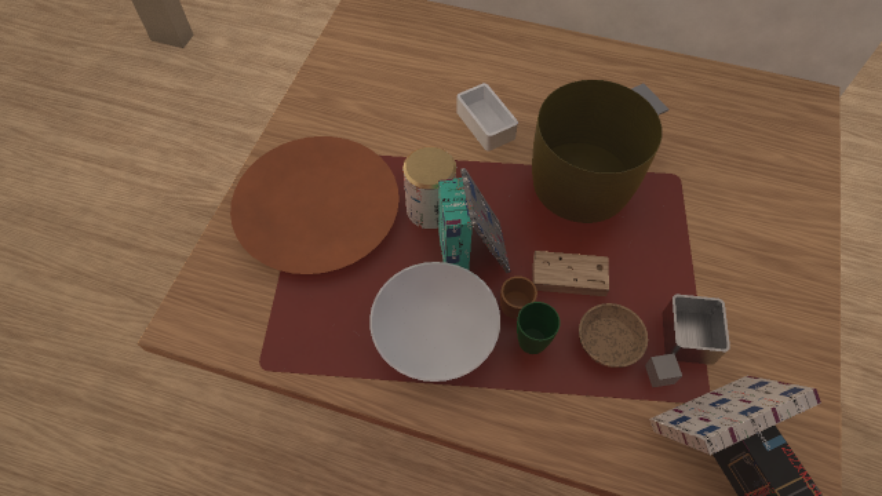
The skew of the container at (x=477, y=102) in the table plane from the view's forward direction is 29 deg.
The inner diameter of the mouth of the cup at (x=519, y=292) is 43 mm.
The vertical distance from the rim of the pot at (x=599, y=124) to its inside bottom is 130 mm.
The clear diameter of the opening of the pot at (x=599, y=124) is 170 mm.
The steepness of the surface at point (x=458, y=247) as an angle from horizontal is 90 deg.
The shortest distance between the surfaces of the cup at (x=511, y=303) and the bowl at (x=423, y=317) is 14 mm.
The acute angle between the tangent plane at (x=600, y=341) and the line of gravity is 90 deg.
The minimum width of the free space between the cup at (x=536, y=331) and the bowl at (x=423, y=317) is 21 mm.
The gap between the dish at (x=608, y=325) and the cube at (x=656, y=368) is 10 mm.
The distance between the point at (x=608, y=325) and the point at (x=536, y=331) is 99 mm.
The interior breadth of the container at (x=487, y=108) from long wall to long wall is 49 mm.
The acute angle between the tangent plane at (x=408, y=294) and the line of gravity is 45 deg.
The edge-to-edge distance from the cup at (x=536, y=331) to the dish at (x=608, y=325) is 35 mm.
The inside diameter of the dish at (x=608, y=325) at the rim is 85 mm.
